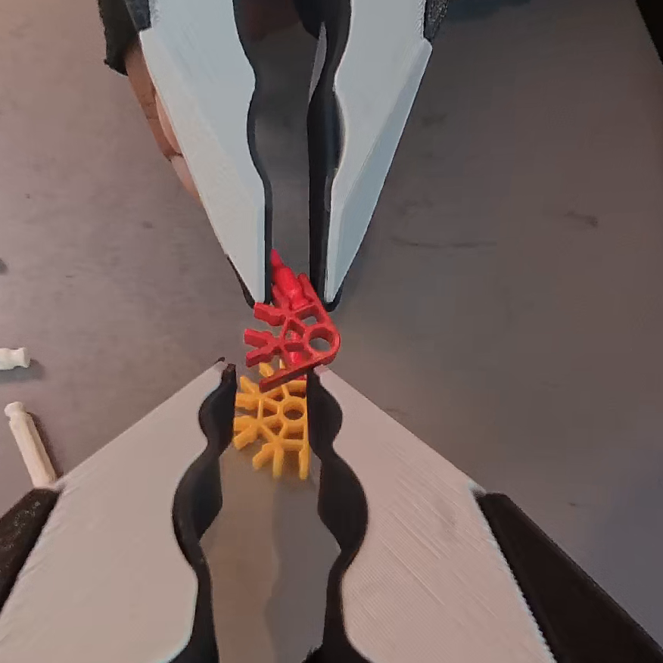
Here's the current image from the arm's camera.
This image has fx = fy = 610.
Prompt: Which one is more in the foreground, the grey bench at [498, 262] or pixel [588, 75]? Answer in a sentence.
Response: When the grey bench at [498, 262] and pixel [588, 75] are compared by distance to the camera, the closer is the grey bench at [498, 262].

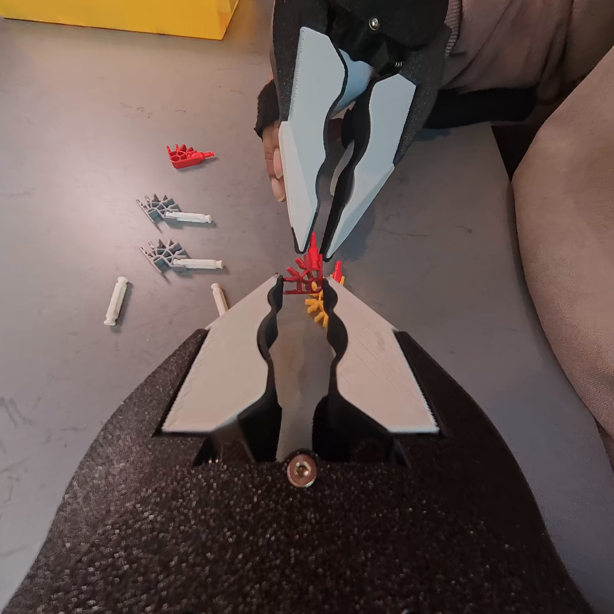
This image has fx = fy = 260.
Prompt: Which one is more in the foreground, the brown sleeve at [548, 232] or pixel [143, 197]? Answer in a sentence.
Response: When the brown sleeve at [548, 232] and pixel [143, 197] are compared by distance to the camera, the closer is the brown sleeve at [548, 232].

